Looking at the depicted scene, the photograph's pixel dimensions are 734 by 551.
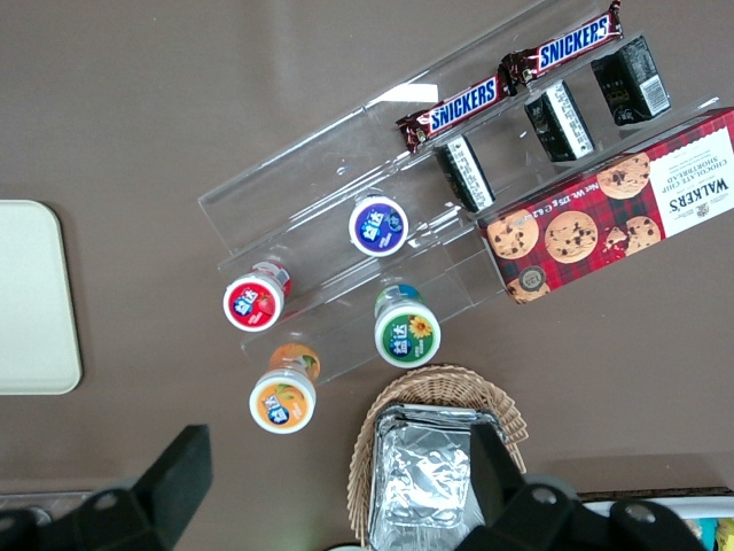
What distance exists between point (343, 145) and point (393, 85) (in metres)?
0.09

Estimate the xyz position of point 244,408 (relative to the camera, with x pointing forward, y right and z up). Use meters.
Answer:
(0.619, -0.175, -0.185)

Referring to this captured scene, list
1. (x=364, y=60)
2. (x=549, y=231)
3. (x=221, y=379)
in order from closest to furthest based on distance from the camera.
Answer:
(x=549, y=231)
(x=364, y=60)
(x=221, y=379)

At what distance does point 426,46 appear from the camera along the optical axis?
52.9cm

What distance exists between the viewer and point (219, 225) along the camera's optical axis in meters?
0.57

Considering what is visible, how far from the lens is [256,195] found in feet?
1.83

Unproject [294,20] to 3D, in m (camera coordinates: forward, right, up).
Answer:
(0.524, -0.091, 0.289)

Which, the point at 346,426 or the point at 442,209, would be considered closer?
the point at 442,209

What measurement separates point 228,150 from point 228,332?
0.757ft

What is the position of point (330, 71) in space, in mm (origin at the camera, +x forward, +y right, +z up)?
(535, -51, 235)

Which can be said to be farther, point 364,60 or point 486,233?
point 364,60

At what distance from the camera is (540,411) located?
634mm

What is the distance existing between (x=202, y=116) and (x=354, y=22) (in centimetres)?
20.9

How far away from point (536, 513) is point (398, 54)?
531 millimetres

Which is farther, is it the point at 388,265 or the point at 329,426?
the point at 329,426

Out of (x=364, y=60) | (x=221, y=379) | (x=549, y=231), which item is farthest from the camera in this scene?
(x=221, y=379)

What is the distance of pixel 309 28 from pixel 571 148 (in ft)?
1.07

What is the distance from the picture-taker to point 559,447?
0.65 meters

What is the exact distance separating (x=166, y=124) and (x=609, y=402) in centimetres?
67.8

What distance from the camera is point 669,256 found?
58.6cm

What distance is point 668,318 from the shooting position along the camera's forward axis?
0.61 m

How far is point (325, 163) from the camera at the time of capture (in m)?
0.55

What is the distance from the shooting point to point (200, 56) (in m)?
0.53
